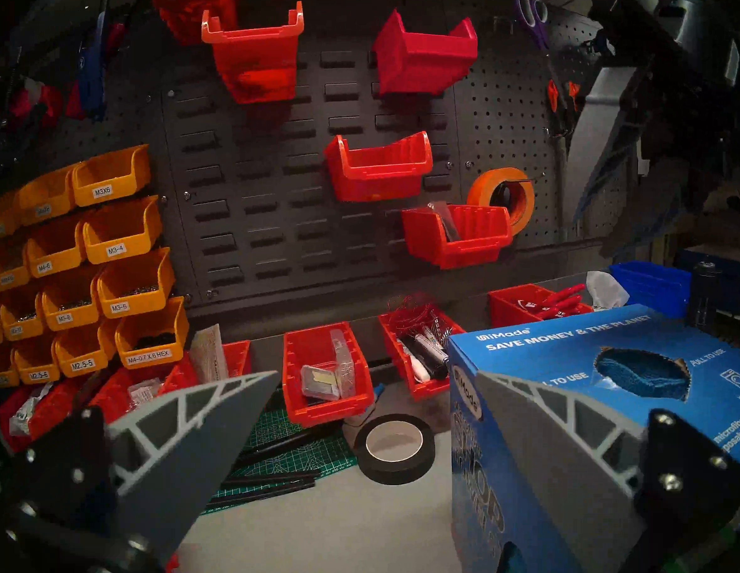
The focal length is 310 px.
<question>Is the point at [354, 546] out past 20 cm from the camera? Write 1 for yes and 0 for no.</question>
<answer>1</answer>
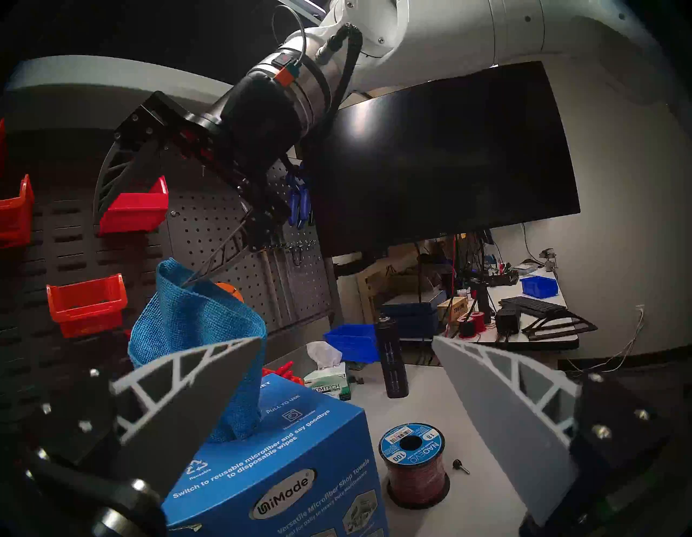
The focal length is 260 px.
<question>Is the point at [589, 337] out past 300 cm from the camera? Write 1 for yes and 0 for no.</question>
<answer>0</answer>
